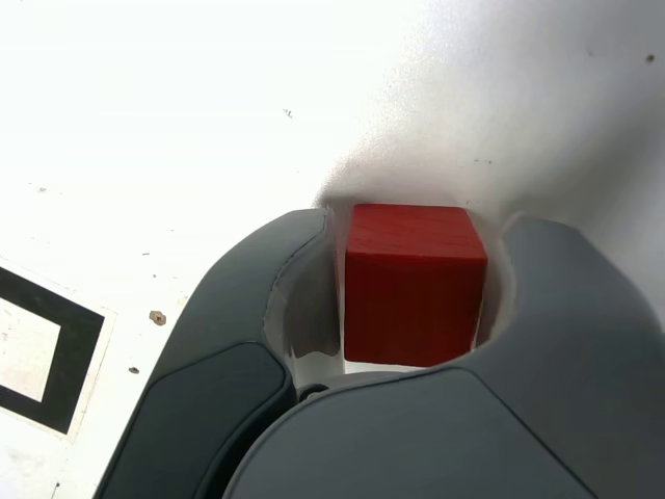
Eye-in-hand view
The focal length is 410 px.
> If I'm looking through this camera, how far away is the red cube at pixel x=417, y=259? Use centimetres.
11.2 centimetres
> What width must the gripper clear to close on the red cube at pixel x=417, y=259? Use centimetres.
3.9 centimetres
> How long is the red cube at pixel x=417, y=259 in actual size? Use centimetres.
5.5 centimetres
